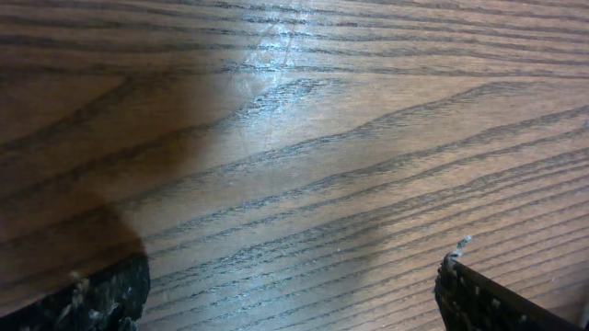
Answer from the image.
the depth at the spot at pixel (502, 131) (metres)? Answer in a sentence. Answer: The camera is 0.127 meters from the spot at pixel (502, 131).
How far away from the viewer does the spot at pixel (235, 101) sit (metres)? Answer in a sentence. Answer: I'd say 0.093 meters.
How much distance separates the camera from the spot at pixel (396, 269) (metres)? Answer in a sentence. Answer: The camera is 0.130 meters from the spot at pixel (396, 269).
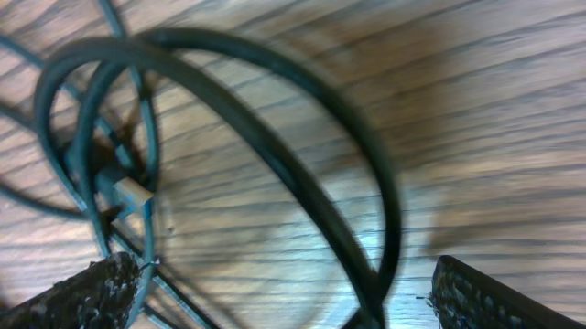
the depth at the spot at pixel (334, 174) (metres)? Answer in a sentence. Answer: The camera is 0.100 meters from the spot at pixel (334, 174).
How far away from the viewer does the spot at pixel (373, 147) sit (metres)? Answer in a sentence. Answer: I'd say 0.093 meters.
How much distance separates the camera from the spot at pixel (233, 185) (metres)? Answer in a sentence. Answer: The camera is 0.109 meters from the spot at pixel (233, 185).
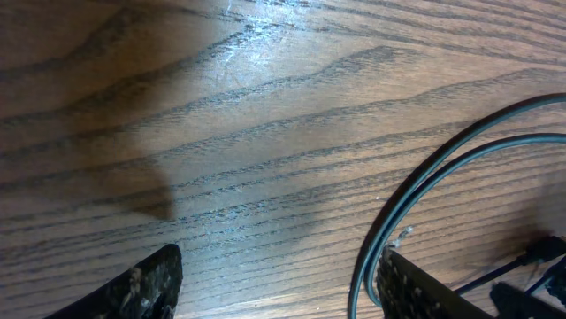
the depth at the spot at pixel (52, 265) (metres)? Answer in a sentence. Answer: The camera is 0.101 meters from the spot at pixel (52, 265).
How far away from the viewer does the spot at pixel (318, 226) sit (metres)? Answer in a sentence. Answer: I'd say 0.131 meters.
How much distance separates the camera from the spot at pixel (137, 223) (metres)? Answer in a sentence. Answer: The camera is 0.104 meters from the spot at pixel (137, 223).
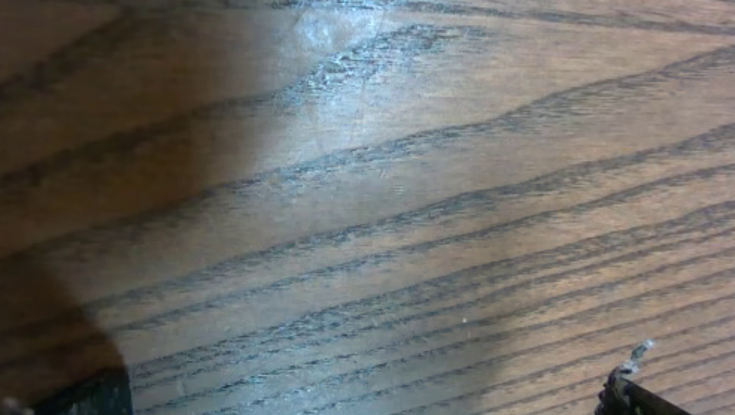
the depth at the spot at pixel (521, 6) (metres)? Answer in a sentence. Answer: The camera is 0.098 meters from the spot at pixel (521, 6).
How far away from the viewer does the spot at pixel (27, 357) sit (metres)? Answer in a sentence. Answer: I'd say 0.089 meters.
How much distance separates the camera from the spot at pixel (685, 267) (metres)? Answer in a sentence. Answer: The camera is 0.131 meters from the spot at pixel (685, 267).
